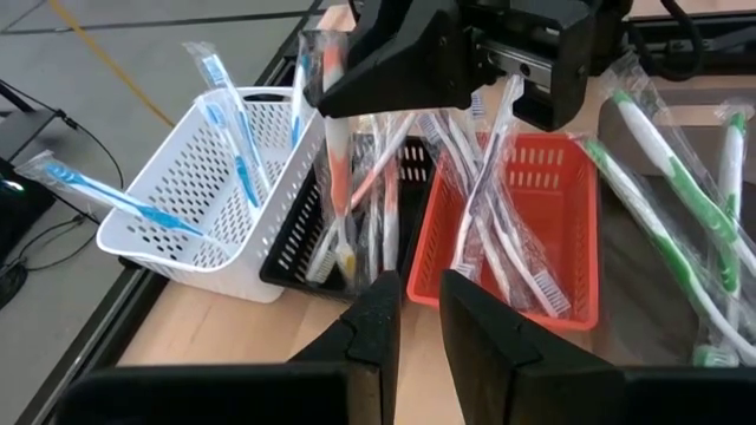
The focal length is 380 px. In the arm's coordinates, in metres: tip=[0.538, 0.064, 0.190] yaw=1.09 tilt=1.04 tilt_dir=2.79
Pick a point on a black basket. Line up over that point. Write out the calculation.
Black basket: at (285, 266)
Where the gripper would land: (457, 417)
Error right in the picture ≈ -0.121 m
Error up in the picture ≈ 0.106 m
Picture right, in the arm's axes = (cos(yaw), sin(yaw)) = (cos(1.09), sin(1.09)) = (0.462, 0.887)
Picture up, in the arm's axes = (-sin(yaw), cos(yaw)) = (-0.887, 0.462)
Move = error right × picture right + error up × picture up = -0.121 × (0.462, 0.887) + 0.106 × (-0.887, 0.462) = (-0.150, -0.058) m
Goal = tip + move = (0.538, 0.064) + (-0.150, -0.058) = (0.388, 0.006) m
Distance to move = √((-0.150)² + (-0.058)²) = 0.161 m
Lined up to begin with (within 0.02 m)? 0.161 ≥ 0.02, so no
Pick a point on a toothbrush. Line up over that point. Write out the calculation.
Toothbrush: at (337, 125)
Where the gripper would land: (457, 417)
Error right in the picture ≈ -0.040 m
Error up in the picture ≈ 0.112 m
Picture right, in the arm's axes = (cos(yaw), sin(yaw)) = (cos(1.09), sin(1.09)) = (0.462, 0.887)
Picture up, in the arm's axes = (-sin(yaw), cos(yaw)) = (-0.887, 0.462)
Move = error right × picture right + error up × picture up = -0.040 × (0.462, 0.887) + 0.112 × (-0.887, 0.462) = (-0.118, 0.016) m
Goal = tip + move = (0.538, 0.064) + (-0.118, 0.016) = (0.420, 0.080) m
Distance to move = √((-0.118)² + 0.016²) = 0.119 m
Lined up to begin with (within 0.02 m)? 0.119 ≥ 0.02, so no
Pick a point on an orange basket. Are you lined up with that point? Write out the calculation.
Orange basket: at (549, 171)
Where the gripper would land: (457, 417)
Error right in the picture ≈ 0.098 m
Error up in the picture ≈ 0.171 m
Picture right, in the arm's axes = (cos(yaw), sin(yaw)) = (cos(1.09), sin(1.09)) = (0.462, 0.887)
Picture up, in the arm's axes = (-sin(yaw), cos(yaw)) = (-0.887, 0.462)
Move = error right × picture right + error up × picture up = 0.098 × (0.462, 0.887) + 0.171 × (-0.887, 0.462) = (-0.106, 0.166) m
Goal = tip + move = (0.538, 0.064) + (-0.106, 0.166) = (0.432, 0.230) m
Distance to move = √((-0.106)² + 0.166²) = 0.197 m
Lined up (within 0.02 m)? 0.197 ≥ 0.02, so no
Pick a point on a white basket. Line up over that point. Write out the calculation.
White basket: at (184, 182)
Where the gripper would land: (457, 417)
Error right in the picture ≈ -0.239 m
Error up in the picture ≈ 0.209 m
Picture right, in the arm's axes = (cos(yaw), sin(yaw)) = (cos(1.09), sin(1.09)) = (0.462, 0.887)
Picture up, in the arm's axes = (-sin(yaw), cos(yaw)) = (-0.887, 0.462)
Move = error right × picture right + error up × picture up = -0.239 × (0.462, 0.887) + 0.209 × (-0.887, 0.462) = (-0.296, -0.115) m
Goal = tip + move = (0.538, 0.064) + (-0.296, -0.115) = (0.242, -0.051) m
Distance to move = √((-0.296)² + (-0.115)²) = 0.318 m
Lined up to begin with (within 0.02 m)? 0.318 ≥ 0.02, so no
